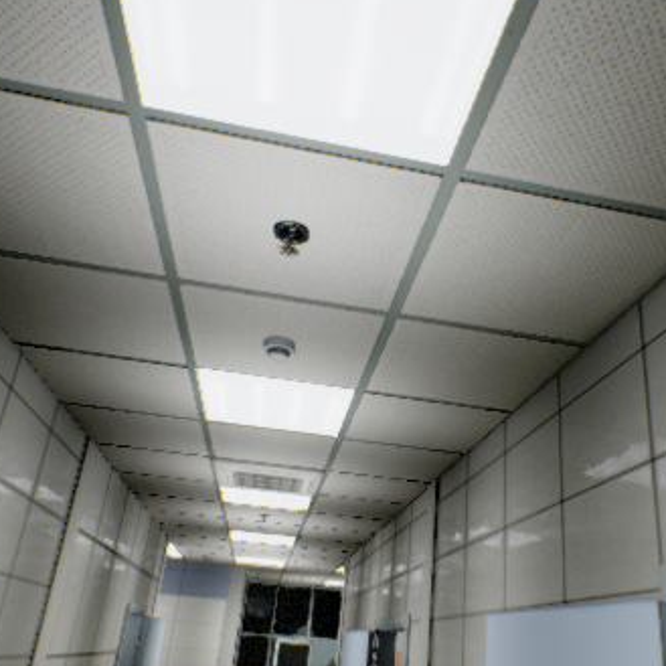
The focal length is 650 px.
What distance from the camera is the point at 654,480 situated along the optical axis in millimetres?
2356

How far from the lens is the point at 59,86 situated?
206cm

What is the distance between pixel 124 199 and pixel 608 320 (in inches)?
82.1

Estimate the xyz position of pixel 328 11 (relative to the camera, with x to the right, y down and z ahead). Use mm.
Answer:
(0, -791, 1707)

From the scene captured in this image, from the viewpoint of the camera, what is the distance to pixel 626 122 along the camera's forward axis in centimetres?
187

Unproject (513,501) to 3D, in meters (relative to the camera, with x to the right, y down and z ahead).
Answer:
(1.11, 1.04, 3.79)

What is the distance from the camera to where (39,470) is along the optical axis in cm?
449

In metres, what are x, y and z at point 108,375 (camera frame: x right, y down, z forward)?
(-1.37, 0.29, 4.16)

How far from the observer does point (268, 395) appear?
13.7 feet

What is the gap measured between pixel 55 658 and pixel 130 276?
3.99 m

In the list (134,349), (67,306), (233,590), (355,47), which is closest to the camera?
(355,47)

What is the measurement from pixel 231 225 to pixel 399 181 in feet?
2.33

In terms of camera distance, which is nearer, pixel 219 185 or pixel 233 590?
pixel 219 185

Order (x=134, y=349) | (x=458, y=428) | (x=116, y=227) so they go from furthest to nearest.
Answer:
(x=458, y=428) > (x=134, y=349) > (x=116, y=227)

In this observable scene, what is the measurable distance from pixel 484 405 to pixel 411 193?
80.1 inches

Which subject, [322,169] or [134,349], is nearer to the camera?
[322,169]

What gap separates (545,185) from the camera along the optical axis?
2144mm

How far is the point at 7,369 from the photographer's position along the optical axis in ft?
12.6

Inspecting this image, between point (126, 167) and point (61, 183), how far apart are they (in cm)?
29

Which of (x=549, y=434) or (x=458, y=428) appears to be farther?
(x=458, y=428)

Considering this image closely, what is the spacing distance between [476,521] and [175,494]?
4.04 m

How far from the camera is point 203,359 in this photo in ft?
12.4

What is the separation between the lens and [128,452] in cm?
581
